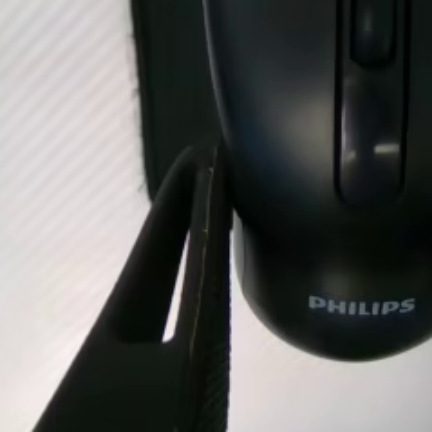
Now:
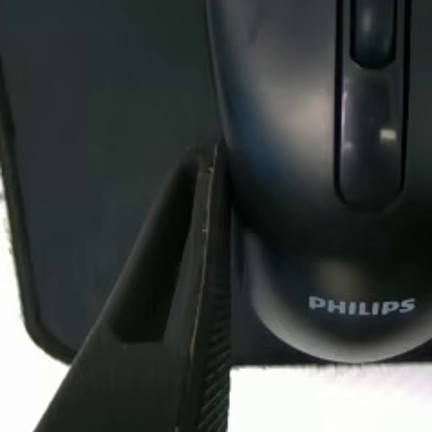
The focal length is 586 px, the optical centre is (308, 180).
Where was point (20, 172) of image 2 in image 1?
[150, 76]
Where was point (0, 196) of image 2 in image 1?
[134, 95]
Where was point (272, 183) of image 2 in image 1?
on the gripper
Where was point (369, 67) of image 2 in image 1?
moved
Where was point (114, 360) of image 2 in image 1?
on the gripper
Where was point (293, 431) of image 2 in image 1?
hidden
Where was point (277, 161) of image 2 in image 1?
on the gripper
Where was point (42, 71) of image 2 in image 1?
out of view
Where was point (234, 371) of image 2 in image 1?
hidden
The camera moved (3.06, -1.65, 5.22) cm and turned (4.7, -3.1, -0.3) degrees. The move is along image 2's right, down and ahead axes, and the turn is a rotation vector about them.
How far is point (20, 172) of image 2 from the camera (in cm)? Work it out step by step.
In image 1: (150, 76)
Lens distortion: small
Without the rotation = (150, 76) rotated by (-4.7, 3.1, 0.3) degrees = (186, 125)
Shift in x = 186 − 20 = 166 px
Pixels from centre = 186 − 308 = -122 px
Depth = (focal length × move right − pixels from centre × move ahead) ÷ shift = (586 × 3.06 − (-122) × 5.22) ÷ 166 = (1793.16 − (-636.84)) ÷ 166 = 2430 ÷ 166 = 14.6 cm
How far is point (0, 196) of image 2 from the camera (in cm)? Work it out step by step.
In image 1: (134, 95)
Lens distortion: small
Without the rotation = (134, 95) rotated by (-4.7, 3.1, 0.3) degrees = (170, 144)
Shift in x = 170 − 0 = 170 px
Pixels from centre = 170 − 308 = -138 px
Depth = (focal length × move right − pixels from centre × move ahead) ÷ shift = (586 × 3.06 − (-138) × 5.22) ÷ 170 = (1793.16 − (-720.36)) ÷ 170 = 2513.52 ÷ 170 = 14.8 cm
